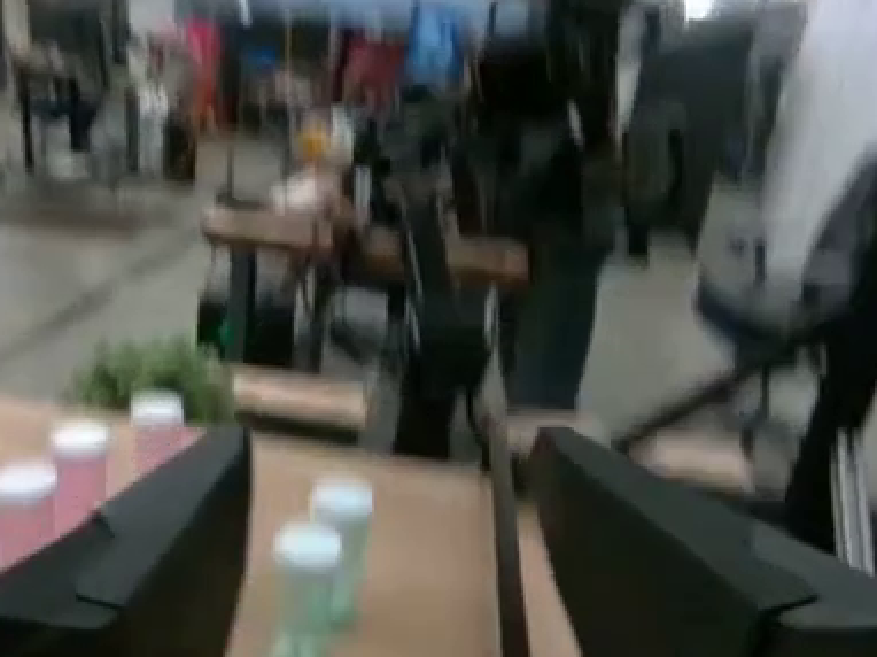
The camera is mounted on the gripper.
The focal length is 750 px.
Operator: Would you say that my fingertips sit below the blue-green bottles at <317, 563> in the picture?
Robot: No
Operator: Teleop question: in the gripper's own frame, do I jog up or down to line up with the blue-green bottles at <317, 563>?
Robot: Down
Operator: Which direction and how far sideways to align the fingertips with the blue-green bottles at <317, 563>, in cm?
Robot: Left: 1.9 cm
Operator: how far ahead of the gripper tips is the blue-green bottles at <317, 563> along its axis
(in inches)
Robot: 5.3 in
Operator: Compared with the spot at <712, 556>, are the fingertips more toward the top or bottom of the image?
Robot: Top
